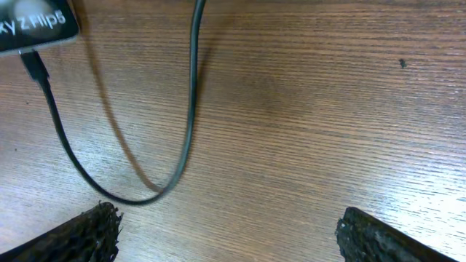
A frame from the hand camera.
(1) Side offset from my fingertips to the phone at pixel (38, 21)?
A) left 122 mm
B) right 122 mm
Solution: A)
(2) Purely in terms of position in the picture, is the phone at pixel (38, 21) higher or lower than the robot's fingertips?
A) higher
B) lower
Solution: A)
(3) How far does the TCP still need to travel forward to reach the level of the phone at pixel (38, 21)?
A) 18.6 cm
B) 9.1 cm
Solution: B)
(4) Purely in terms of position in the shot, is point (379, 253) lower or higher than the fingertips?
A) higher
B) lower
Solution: B)
